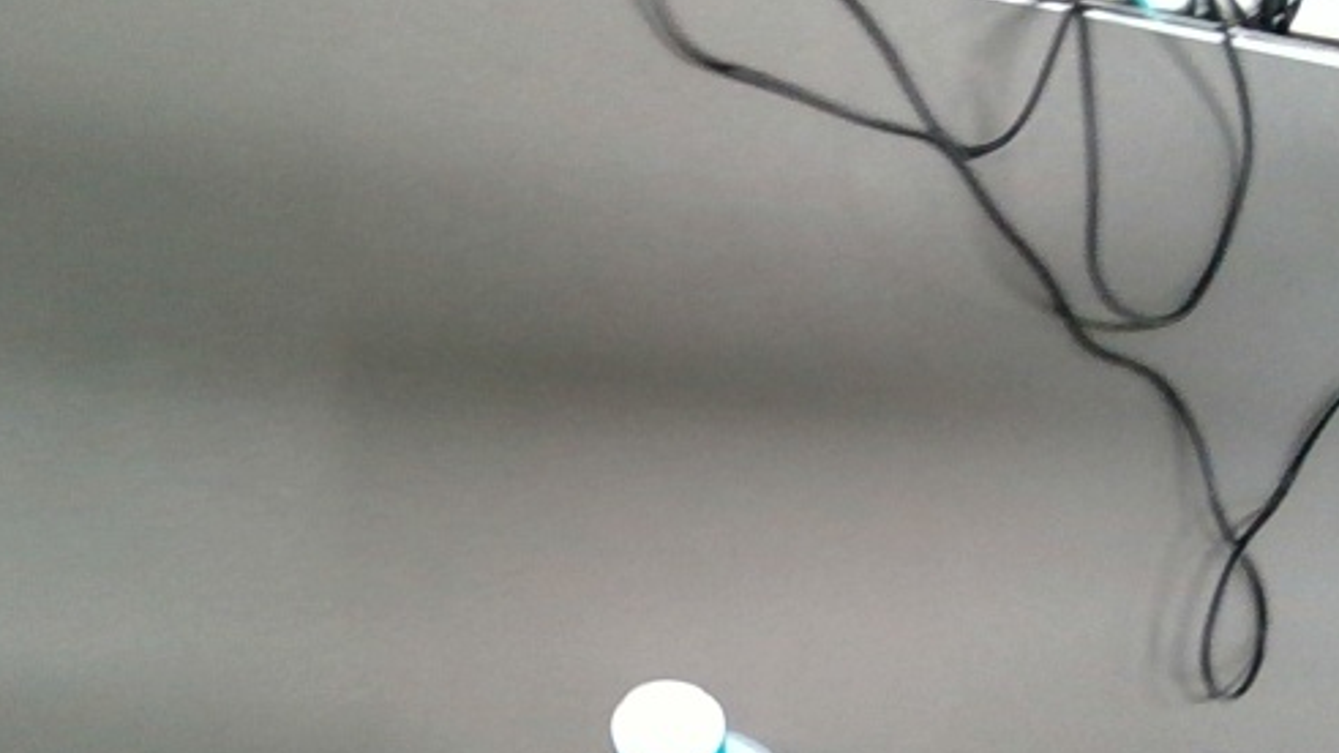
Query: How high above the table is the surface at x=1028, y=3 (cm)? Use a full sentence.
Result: Relative to the table, the height of the surface at x=1028, y=3 is 0.0 cm.
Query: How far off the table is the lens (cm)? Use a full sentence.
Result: The lens's height over the table is 41.3 cm.
